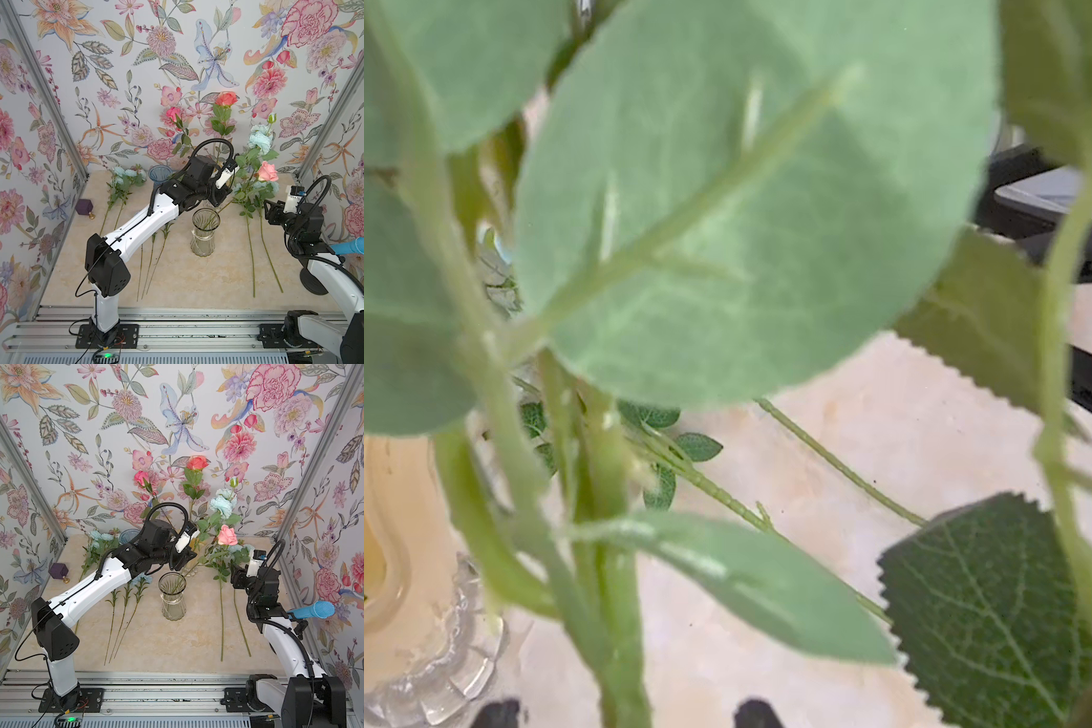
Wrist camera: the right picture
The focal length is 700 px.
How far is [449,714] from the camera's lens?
360mm

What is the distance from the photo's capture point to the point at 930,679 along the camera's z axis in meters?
0.130

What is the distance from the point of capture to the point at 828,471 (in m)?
0.444

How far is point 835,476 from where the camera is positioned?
0.444 metres
